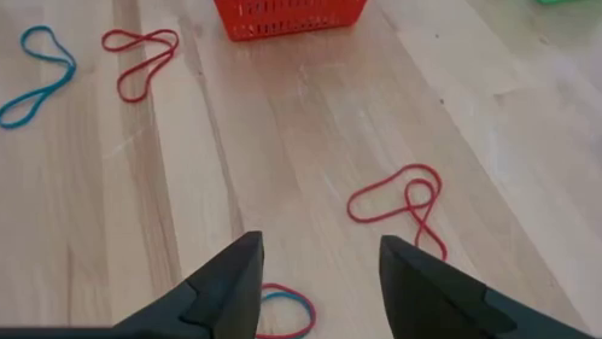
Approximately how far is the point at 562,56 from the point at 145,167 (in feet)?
1.266

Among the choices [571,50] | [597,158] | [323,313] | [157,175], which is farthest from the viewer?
[571,50]

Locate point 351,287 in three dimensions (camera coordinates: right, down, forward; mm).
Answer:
(32, 76, 250)

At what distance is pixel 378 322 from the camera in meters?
0.239

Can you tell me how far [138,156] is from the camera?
29.9 centimetres

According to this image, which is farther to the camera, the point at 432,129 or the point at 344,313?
the point at 432,129

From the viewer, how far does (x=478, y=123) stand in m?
0.327

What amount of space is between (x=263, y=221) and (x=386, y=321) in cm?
10.3

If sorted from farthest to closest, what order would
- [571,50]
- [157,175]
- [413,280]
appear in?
[571,50] → [157,175] → [413,280]

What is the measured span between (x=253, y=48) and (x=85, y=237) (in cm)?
21.7

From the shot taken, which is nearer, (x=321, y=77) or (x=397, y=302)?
(x=397, y=302)

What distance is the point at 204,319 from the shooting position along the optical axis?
2.33 inches

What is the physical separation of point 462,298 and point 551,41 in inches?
15.97

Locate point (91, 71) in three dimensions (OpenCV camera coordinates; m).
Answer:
(-0.188, -0.088, 0.345)

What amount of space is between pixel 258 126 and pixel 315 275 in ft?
0.427

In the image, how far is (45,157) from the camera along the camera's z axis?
29.5 cm

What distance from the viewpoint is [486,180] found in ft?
0.977

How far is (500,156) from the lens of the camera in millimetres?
310

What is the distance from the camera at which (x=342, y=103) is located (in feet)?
1.095

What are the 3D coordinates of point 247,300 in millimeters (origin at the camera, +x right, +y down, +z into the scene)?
(-11, 27, 80)

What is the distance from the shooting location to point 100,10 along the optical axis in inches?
15.41

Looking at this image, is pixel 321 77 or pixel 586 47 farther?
pixel 586 47

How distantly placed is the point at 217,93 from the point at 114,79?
9.5cm
